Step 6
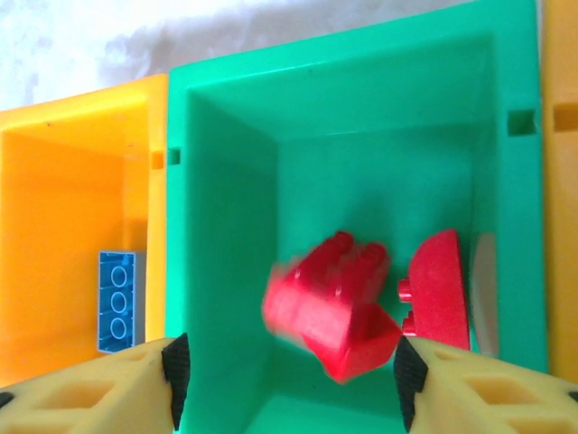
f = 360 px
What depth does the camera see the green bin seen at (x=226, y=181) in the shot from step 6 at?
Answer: About 15.6 cm
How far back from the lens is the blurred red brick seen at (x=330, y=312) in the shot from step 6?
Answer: About 13.0 cm
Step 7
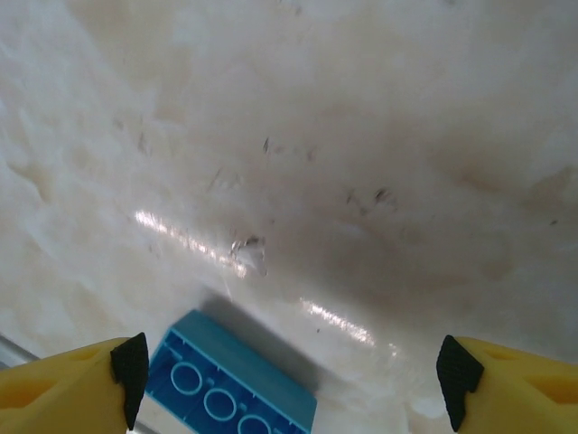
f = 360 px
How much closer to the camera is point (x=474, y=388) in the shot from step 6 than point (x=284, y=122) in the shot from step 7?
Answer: 6.6 cm
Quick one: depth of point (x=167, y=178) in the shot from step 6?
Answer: About 13.7 cm
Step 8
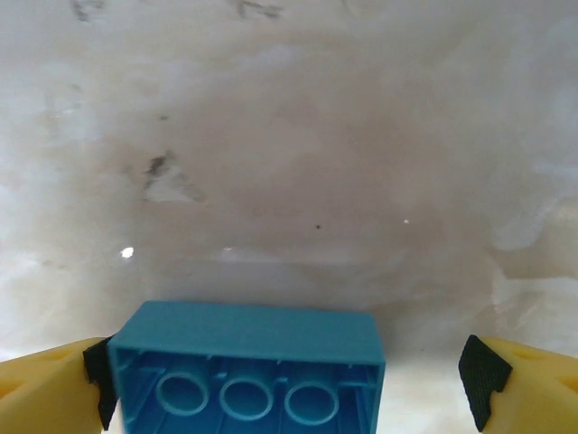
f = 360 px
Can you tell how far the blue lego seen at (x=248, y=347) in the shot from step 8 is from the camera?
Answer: About 8.5 cm
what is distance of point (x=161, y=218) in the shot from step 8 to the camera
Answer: About 9.7 cm
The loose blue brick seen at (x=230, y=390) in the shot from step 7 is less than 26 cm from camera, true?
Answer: Yes
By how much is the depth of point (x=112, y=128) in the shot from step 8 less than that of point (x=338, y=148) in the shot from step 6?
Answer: 9.8 cm
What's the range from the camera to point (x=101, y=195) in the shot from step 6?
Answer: About 23.3 cm
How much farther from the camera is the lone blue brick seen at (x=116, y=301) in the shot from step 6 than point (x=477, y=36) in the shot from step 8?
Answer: 14.5 cm
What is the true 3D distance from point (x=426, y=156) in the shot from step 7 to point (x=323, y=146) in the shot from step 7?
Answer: About 3.7 cm
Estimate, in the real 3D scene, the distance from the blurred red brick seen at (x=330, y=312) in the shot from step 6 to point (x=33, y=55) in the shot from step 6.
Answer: About 34.4 cm
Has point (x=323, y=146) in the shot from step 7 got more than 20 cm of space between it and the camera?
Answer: No
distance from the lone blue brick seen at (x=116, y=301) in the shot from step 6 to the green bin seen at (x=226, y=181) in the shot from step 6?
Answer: About 12.5 cm
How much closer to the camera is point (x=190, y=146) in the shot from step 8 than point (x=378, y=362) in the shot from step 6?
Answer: 5.8 cm
